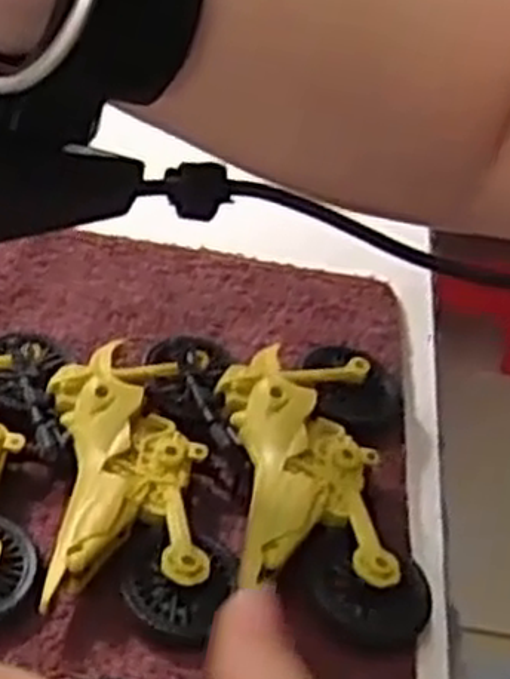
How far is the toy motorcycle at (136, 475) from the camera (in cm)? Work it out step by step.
Opposite edges: (119, 340), (41, 612)
Physical span ≈ 9.0 cm
Apparent span = √((119 − 41)² + (612 − 340)²) = 283 px
Focal length ≈ 1050 px
Distance from the camera = focal length × physical span / apparent span = 1050 × 9.0 / 283 = 33.4 cm
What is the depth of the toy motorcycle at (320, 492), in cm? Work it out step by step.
Opposite edges: (277, 343), (351, 644)
Physical span ≈ 10.0 cm
Apparent span = √((351 − 277)² + (644 − 343)²) = 310 px
Distance from the camera = focal length × physical span / apparent span = 1050 × 10.0 / 310 = 33.9 cm
